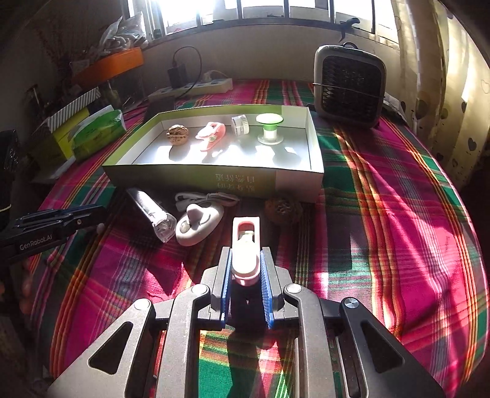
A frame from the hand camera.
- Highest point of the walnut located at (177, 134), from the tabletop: 28 millimeters.
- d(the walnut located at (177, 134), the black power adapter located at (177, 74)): 332 millimeters.
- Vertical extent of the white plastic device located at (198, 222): 26 millimeters.
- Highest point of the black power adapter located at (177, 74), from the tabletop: 88 millimeters.
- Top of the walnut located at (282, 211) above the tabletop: 22 millimeters.
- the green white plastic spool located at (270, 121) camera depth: 206 millimeters.
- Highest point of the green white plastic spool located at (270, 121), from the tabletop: 32 millimeters.
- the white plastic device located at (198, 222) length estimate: 42 millimeters.
